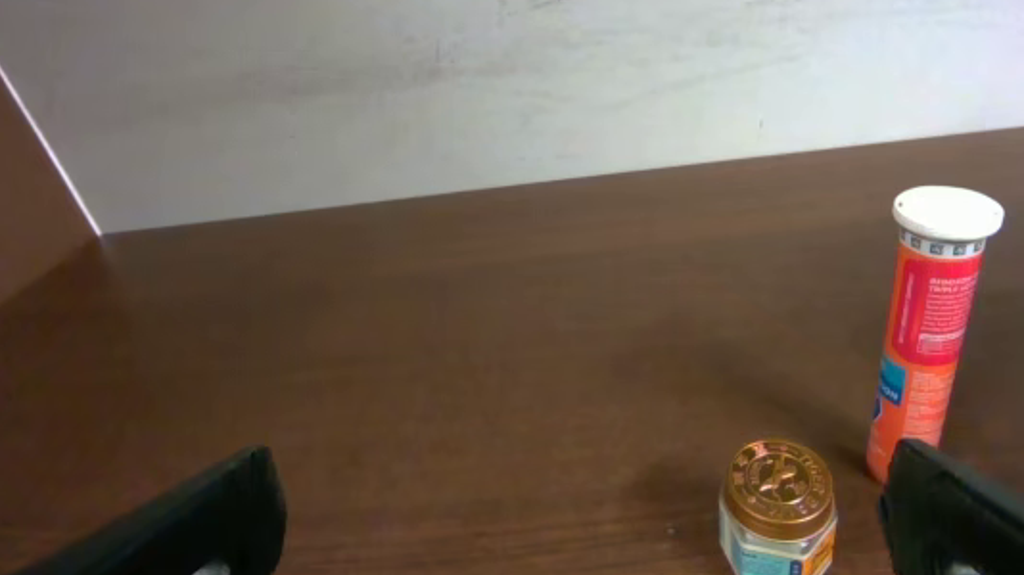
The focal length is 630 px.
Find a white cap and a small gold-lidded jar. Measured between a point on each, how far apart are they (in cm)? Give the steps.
White cap: at (948, 213), depth ≈ 21.9 cm
Small gold-lidded jar: at (779, 522), depth ≈ 21.4 cm
Gap across the image ≈ 12.3 cm
Depth gap = 21.9 − 21.4 = 0.5 cm
Total distance = √(gap across the image² + depth gap²) = √(12.3² + 0.5²) = 12.3 cm
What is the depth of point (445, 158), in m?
0.636
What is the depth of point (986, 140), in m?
0.588
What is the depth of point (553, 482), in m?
0.306
